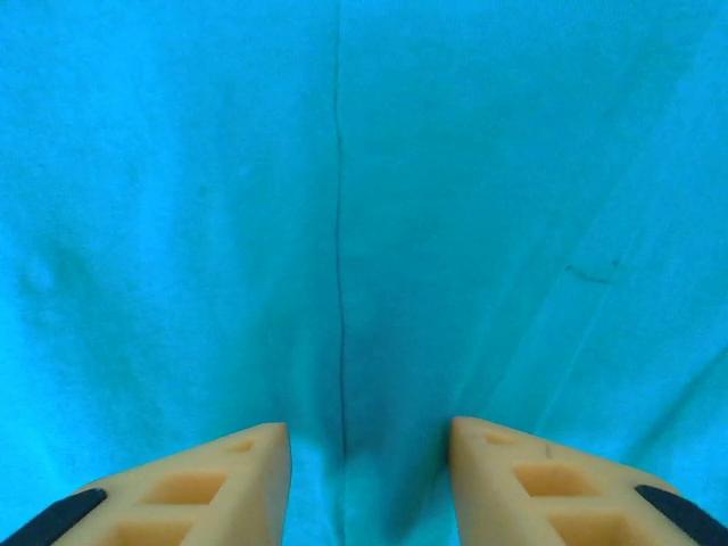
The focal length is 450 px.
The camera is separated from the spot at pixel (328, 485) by 4 inches.
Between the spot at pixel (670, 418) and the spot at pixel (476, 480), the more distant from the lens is the spot at pixel (670, 418).
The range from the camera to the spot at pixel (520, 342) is 4 inches.
